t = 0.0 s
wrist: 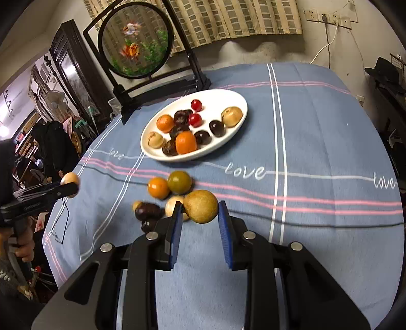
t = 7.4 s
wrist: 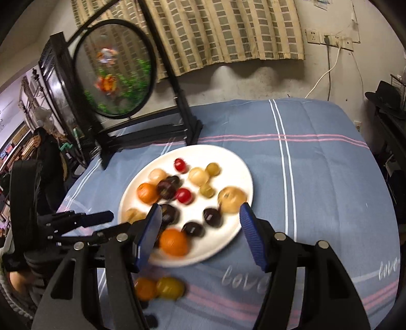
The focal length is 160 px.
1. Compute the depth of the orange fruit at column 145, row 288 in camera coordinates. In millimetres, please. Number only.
161
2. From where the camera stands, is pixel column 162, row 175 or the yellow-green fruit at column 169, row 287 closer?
yellow-green fruit at column 169, row 287
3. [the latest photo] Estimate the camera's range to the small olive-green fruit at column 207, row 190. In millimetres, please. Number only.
272
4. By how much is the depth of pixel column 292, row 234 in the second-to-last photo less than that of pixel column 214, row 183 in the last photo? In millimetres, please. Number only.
144
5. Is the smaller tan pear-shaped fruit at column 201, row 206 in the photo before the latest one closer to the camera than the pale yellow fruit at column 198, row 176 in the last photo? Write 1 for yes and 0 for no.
1
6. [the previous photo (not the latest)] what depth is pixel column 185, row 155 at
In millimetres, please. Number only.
259
